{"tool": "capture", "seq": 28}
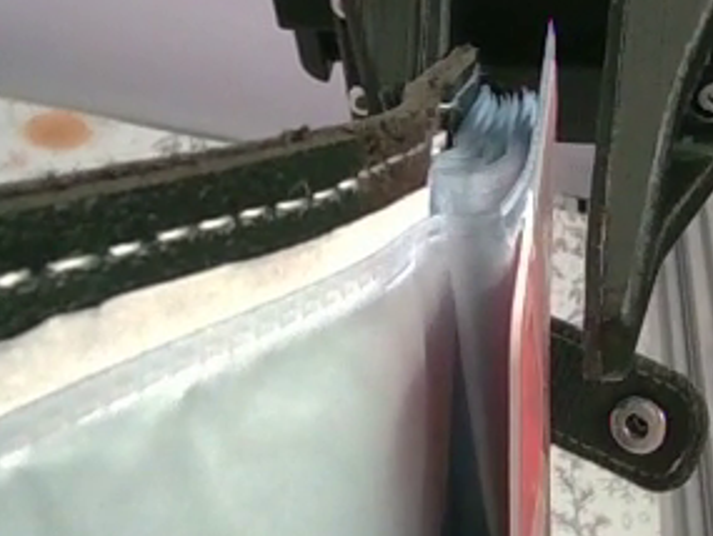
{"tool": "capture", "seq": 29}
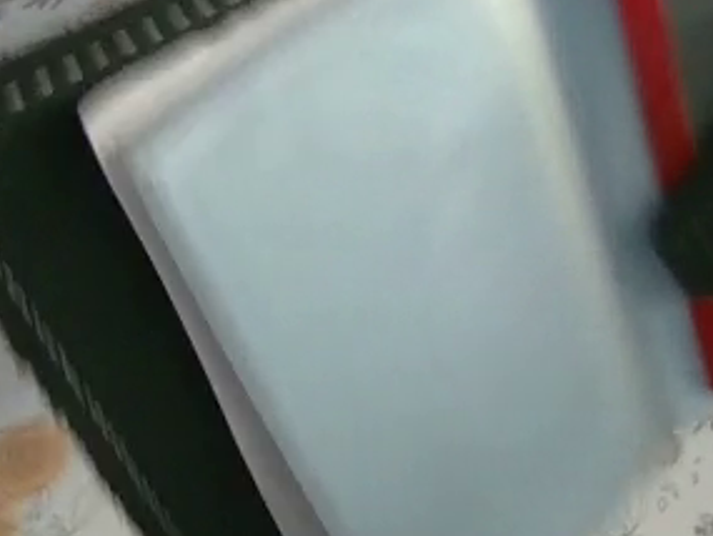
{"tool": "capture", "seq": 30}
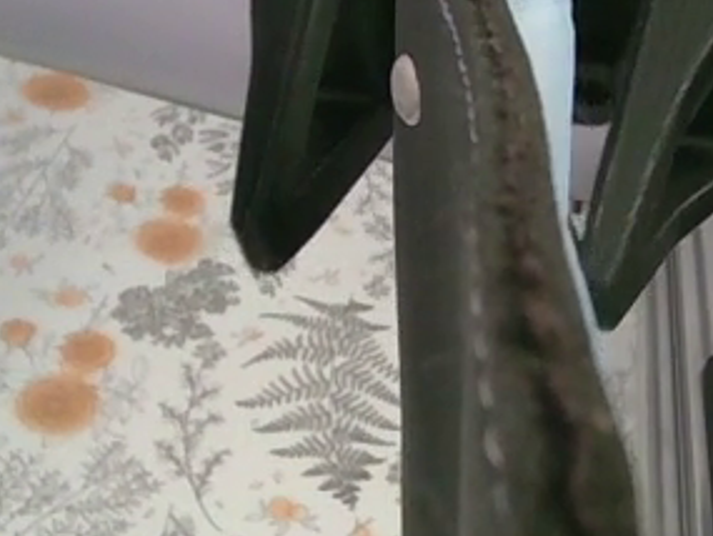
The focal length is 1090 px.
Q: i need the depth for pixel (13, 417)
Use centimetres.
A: 57.7 centimeters, roughly.
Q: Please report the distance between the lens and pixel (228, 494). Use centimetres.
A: Somewhere near 56.2 centimeters.
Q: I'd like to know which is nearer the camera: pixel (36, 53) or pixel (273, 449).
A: Pixel (273, 449) is closer to the camera.
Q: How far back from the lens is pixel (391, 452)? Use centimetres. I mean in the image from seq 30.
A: Close to 59.9 centimeters.
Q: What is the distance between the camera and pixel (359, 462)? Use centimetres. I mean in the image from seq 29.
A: Its depth is about 12.7 centimeters.
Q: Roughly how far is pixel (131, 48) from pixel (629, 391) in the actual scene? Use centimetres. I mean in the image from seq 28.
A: It's about 76.3 centimeters.
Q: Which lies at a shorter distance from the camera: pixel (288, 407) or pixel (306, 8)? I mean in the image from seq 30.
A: That would be pixel (306, 8).
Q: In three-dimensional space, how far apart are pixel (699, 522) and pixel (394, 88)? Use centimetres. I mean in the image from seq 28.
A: About 52.1 centimeters apart.
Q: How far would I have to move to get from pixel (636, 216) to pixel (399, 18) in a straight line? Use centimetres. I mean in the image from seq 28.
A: Close to 4.3 centimeters.
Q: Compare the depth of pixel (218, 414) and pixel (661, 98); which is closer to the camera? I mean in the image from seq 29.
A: Pretty sure it's pixel (218, 414).
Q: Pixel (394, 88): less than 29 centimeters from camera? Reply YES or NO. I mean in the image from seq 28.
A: YES
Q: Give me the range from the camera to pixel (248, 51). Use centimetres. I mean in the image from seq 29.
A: About 11.2 centimeters.
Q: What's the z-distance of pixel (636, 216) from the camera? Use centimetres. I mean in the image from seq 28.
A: About 13.6 centimeters.
